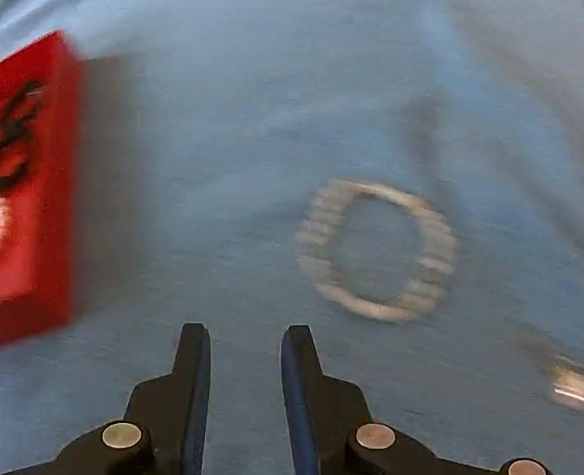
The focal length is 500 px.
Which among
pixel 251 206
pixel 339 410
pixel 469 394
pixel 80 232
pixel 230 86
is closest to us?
pixel 339 410

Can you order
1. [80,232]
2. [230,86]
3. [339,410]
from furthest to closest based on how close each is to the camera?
[230,86] > [80,232] > [339,410]

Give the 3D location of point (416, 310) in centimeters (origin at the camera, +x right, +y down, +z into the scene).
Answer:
(4.6, 2.7, 18.0)

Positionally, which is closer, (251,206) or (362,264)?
(362,264)

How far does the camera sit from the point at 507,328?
0.166 m

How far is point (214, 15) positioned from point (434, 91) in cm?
18.3

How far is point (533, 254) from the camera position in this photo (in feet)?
0.578

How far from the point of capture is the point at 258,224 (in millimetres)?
223

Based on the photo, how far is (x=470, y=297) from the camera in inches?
6.95

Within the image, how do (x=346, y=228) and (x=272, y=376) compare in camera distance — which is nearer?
(x=272, y=376)

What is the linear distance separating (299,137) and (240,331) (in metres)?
0.102

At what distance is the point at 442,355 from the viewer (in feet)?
0.552

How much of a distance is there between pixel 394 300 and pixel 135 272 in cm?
12.1

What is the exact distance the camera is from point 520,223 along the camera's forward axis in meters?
0.185

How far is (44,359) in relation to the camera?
215 millimetres

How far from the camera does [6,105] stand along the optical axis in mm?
340

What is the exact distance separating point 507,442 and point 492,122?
5.49 inches

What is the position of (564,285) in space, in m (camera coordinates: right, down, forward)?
(0.102, 0.019, 0.166)

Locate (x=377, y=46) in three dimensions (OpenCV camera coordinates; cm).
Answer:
(5.0, -10.6, 26.3)

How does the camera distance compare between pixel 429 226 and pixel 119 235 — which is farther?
pixel 119 235

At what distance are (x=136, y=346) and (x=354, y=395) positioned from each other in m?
0.139

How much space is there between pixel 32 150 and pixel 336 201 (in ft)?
0.684

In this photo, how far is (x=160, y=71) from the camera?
0.313 meters
